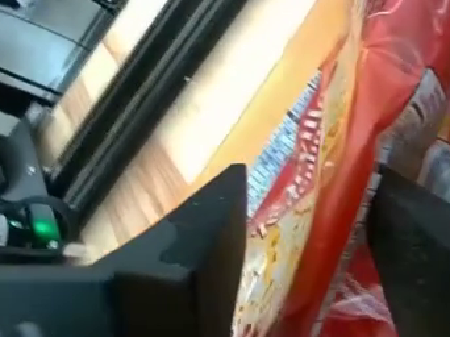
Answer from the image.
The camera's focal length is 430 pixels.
The lateral correction needed for the red popcorn bag at (374,96) is to the right.
